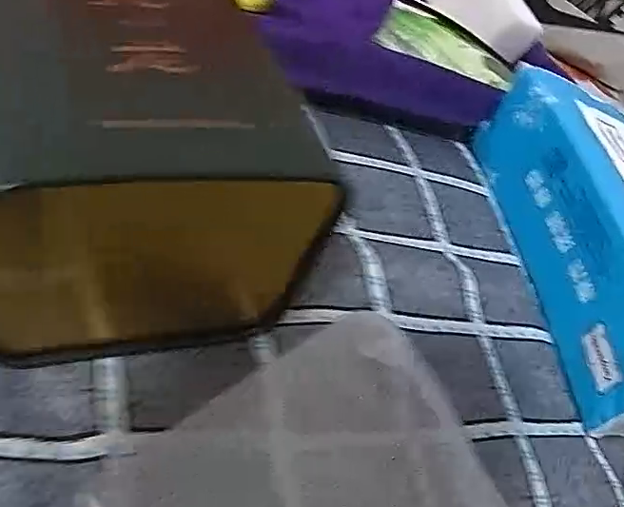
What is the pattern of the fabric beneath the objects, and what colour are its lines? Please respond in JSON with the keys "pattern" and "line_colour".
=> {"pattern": "grid", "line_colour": "white"}
Find the distance between the blue tissue pack @ [613, 243] and the camera.
=> I'd estimate 19.8 centimeters.
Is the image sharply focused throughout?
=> No, the image is noticeably soft and blurred.
camera to the spot @ [347, 13] longer than camera to the dark green tin box @ [128, 129]?
=> yep
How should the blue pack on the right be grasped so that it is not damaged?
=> Gently, without squeezing hard
